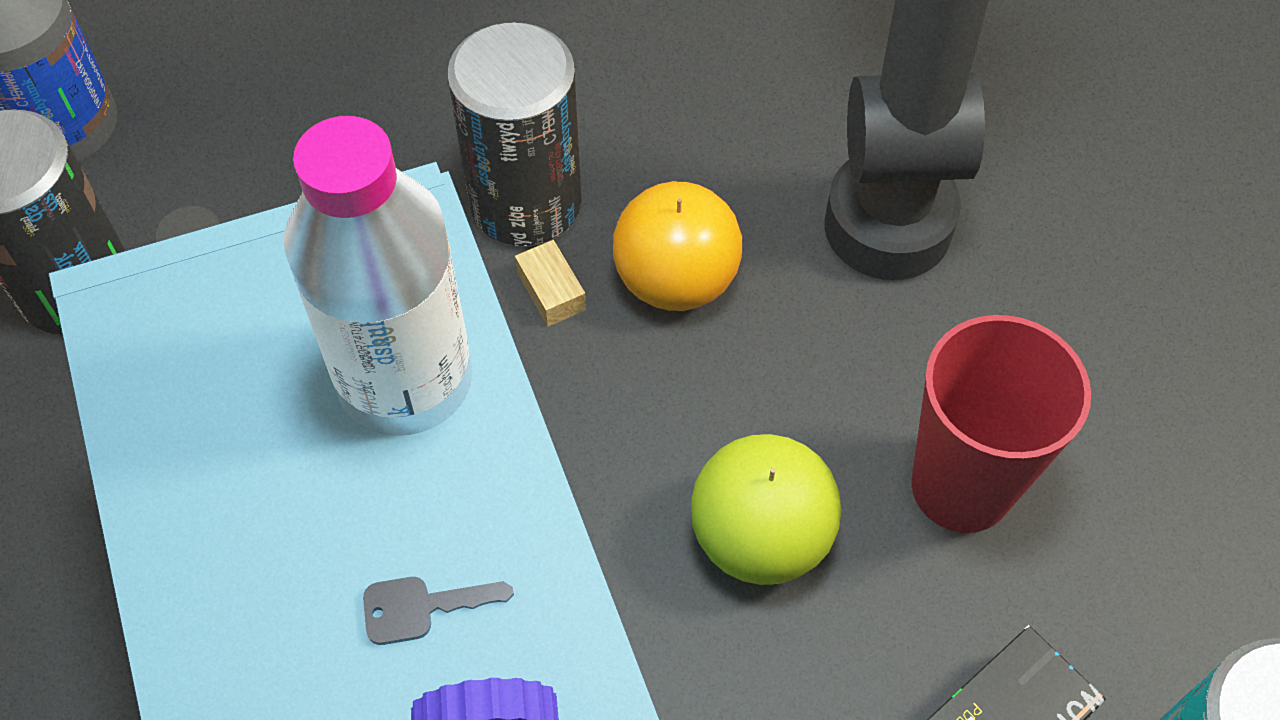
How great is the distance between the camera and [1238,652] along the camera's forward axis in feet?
2.002

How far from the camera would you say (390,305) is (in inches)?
18.85

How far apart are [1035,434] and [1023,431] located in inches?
0.45

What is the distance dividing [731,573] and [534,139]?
24.6cm

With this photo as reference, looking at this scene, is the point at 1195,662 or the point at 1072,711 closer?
the point at 1072,711

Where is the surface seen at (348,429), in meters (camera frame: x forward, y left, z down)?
(0.557, 0.112, 0.027)

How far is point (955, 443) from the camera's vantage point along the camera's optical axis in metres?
0.665

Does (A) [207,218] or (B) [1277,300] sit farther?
(B) [1277,300]

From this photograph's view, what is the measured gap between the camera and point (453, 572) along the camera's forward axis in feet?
1.732

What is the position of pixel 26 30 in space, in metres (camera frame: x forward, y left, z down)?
(0.788, 0.333, -0.179)

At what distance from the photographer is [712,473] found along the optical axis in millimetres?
707

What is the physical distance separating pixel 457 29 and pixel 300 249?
1.602 feet

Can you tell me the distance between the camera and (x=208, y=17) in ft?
3.057

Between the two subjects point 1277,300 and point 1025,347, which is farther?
point 1277,300

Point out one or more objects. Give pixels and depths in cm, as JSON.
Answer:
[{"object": "can", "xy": [517, 132], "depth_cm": 74.9}, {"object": "cup", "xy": [997, 408], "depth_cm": 74.3}]

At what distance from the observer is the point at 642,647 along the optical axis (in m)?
0.722

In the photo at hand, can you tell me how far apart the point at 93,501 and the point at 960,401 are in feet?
1.489

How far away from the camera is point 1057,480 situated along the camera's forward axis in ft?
2.522
